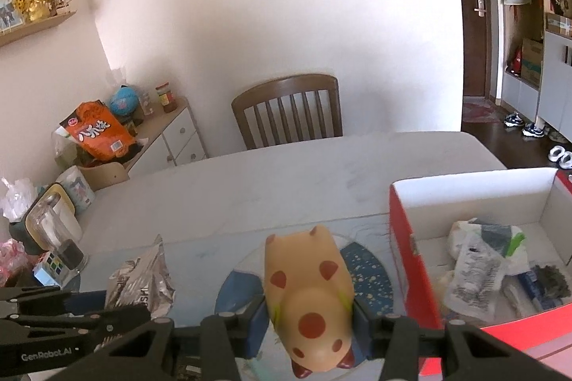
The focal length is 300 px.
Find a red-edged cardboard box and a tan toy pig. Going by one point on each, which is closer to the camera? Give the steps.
Red-edged cardboard box: at (539, 201), depth ~ 36.8 cm
Tan toy pig: at (309, 292), depth ~ 12.3 cm
Comparison: 12.3 < 36.8
Closer: tan toy pig
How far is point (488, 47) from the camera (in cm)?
218.4
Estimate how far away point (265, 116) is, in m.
1.222
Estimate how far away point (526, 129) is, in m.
1.950
